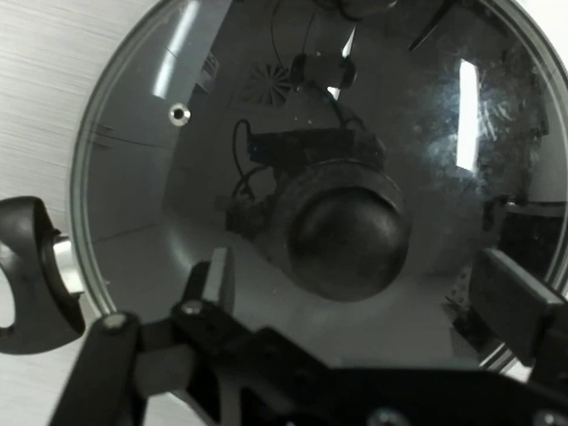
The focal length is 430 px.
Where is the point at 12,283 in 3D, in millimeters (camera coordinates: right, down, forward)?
(-144, 38, 226)

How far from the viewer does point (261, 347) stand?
93mm

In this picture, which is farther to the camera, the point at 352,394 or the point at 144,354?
the point at 144,354

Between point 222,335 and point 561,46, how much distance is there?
1.041ft

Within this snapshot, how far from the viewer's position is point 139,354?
10.2 centimetres

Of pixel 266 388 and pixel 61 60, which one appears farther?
pixel 61 60

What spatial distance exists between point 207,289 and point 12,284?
0.520ft

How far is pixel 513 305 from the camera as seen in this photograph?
0.137 meters

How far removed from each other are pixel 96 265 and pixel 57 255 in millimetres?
31

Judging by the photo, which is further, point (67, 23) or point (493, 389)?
point (67, 23)

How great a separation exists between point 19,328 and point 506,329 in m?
0.241

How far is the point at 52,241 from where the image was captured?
229 mm

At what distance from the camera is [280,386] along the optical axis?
8.3 centimetres

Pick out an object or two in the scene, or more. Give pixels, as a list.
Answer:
- lid (410, 119)
- knob (348, 236)

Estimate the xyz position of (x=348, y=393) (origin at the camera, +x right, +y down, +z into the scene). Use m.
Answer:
(0.012, 0.033, 0.080)

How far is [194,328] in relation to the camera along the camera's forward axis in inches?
4.19

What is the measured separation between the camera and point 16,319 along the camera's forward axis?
23.5cm

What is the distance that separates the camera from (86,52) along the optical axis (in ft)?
0.961
